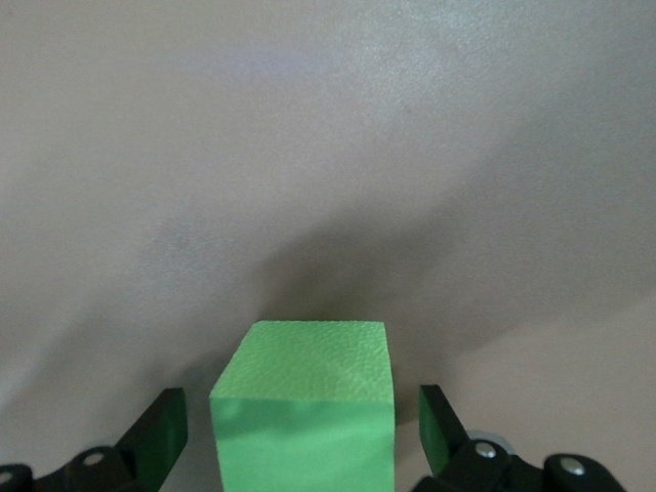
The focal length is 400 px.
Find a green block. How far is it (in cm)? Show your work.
Position in the image: (301, 400)
Edge pixels: (210, 406), (393, 406)
Size in the image = 393 - 210 = 183 px
Actual size: about 5.9 cm
Distance from the camera = focal length * actual size / size in the image = 400 * 5.9 / 183 = 12.9 cm
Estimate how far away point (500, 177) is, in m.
0.16
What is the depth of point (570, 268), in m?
0.17
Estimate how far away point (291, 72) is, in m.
0.16
